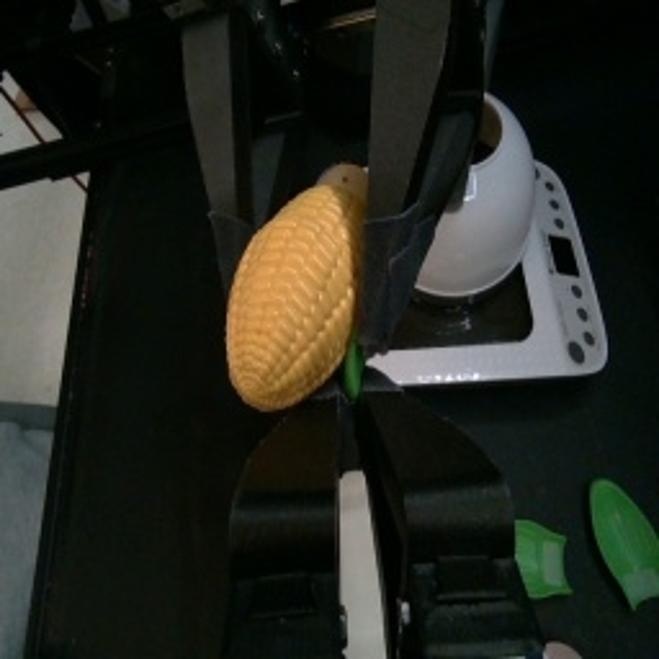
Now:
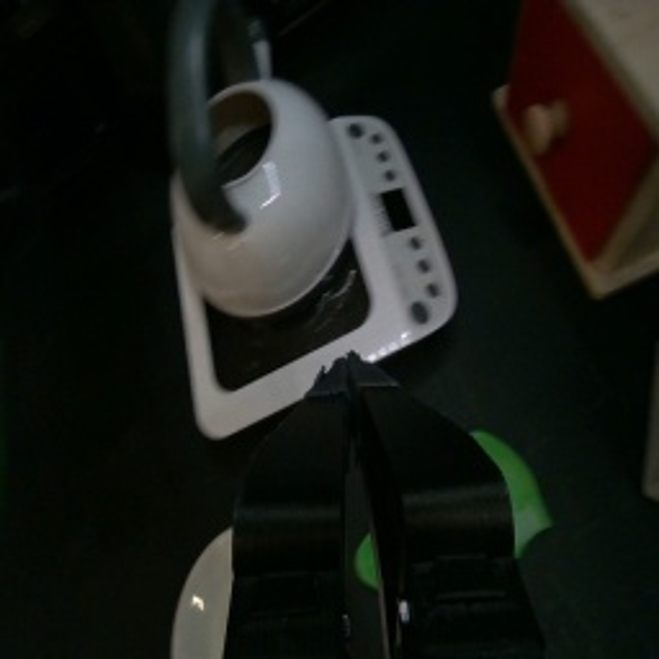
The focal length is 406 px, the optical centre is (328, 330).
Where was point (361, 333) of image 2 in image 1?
[517, 348]
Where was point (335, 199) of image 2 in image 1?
[525, 222]
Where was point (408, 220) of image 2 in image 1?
[572, 268]
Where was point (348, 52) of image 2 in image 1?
[514, 103]
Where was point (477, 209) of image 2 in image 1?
[626, 286]
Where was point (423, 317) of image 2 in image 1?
[579, 358]
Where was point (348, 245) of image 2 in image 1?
[519, 267]
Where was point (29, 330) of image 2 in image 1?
[175, 230]
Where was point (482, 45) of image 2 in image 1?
[648, 143]
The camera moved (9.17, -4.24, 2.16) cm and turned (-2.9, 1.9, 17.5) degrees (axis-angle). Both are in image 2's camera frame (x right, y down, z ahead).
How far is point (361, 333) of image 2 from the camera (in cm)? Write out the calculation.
Same point in image 1: (517, 348)
Lens distortion: small
Without the rotation = (517, 348) rotated by (2.9, -1.9, -17.5) degrees = (495, 273)
Disparity in x = 495 − 361 = 134 px
Pixels from centre = 495 − 328 = 167 px
Depth = (focal length × move right − pixels from centre × move ahead) ÷ disparity = (406 × 9.17 − 167 × 2.16) ÷ 134 = (3723.02 − 360.72) ÷ 134 = 3362.3 ÷ 134 = 25.1 cm
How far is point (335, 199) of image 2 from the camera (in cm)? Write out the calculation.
Same point in image 1: (525, 222)
Lens distortion: small, but non-square pixels can throw off triangulation
Depth ≈ 24.1 cm
